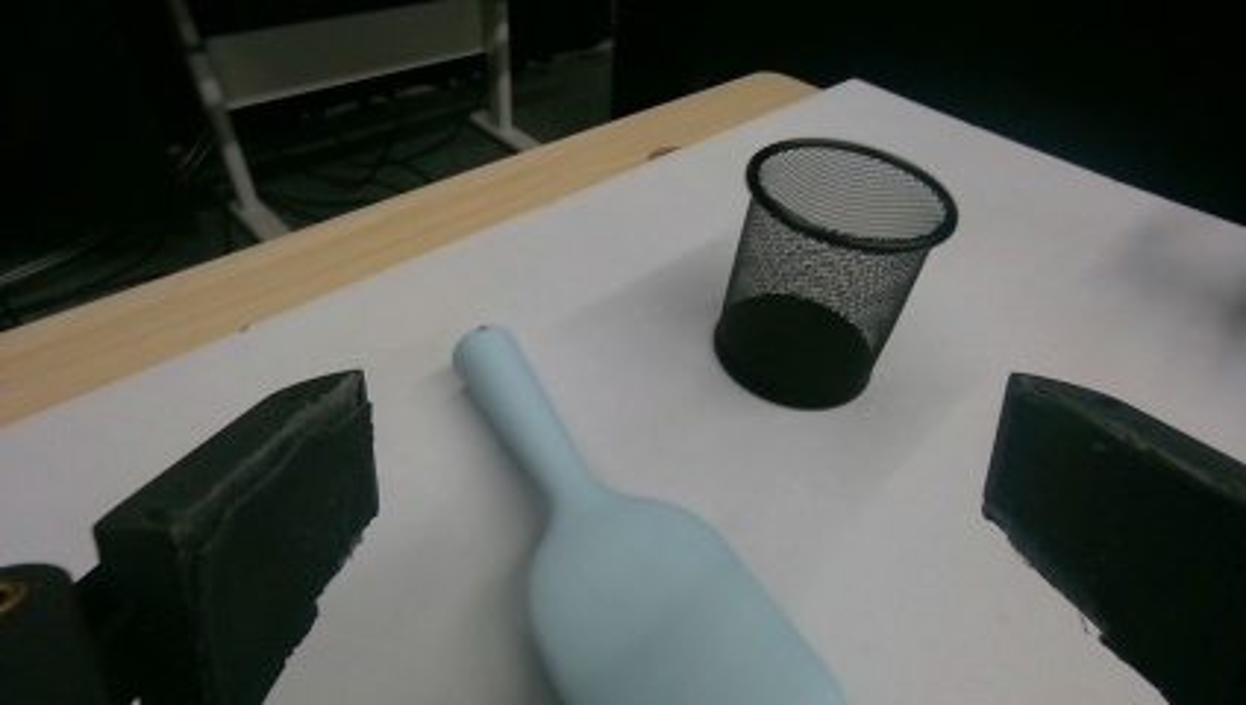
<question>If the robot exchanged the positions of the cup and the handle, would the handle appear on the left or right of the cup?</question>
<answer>right</answer>
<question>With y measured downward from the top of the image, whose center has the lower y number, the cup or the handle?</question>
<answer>the cup</answer>
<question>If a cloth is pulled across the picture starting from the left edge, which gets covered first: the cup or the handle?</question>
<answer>the handle</answer>
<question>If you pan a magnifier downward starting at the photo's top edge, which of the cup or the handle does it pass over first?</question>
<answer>the cup</answer>
